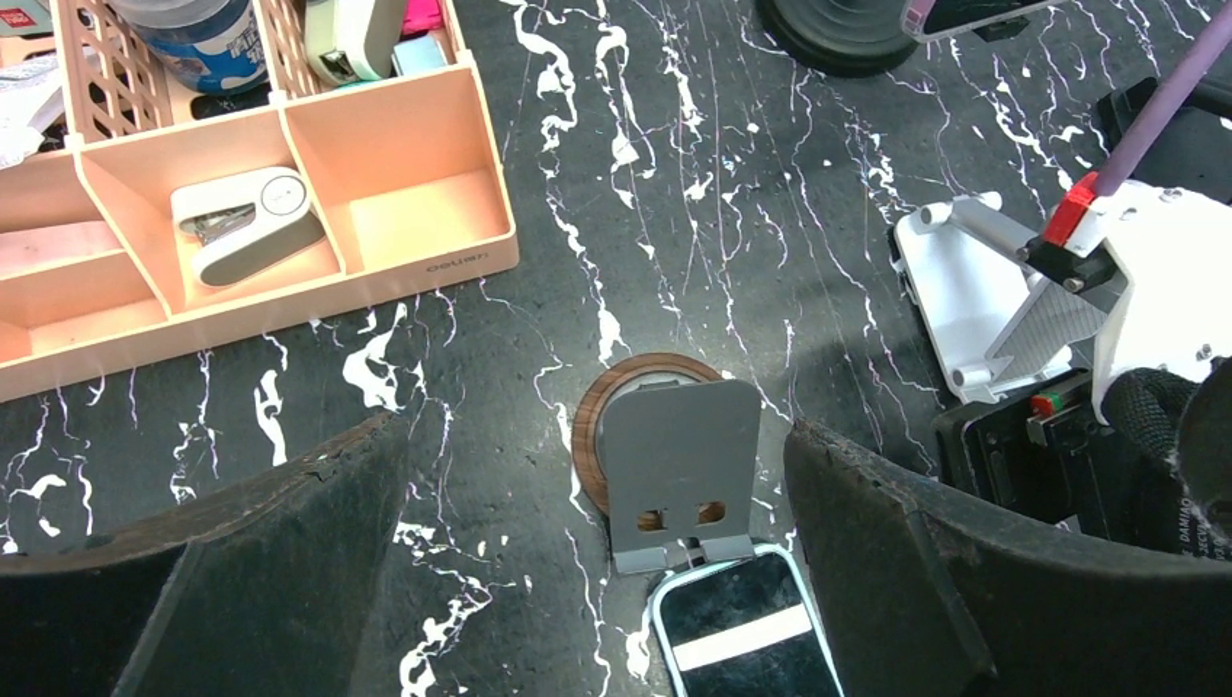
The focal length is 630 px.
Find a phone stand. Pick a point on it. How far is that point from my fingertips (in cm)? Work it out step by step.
Where the fingertips would meet: at (594, 429), depth ≈ 14.9 cm
Phone stand: at (677, 429), depth ≈ 26.7 cm
Ahead = object depth − fingertip depth = 26.7 − 14.9 = 11.8 cm
Right of the fingertips ≈ 3.3 cm
Down from the fingertips ≈ 1.4 cm
Total distance = √(ahead² + right² + down²) = √(11.8² + 3.3² + 1.4²) = 12.3 cm
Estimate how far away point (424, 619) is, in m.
0.303
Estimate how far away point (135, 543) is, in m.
0.074
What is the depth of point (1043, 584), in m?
0.062
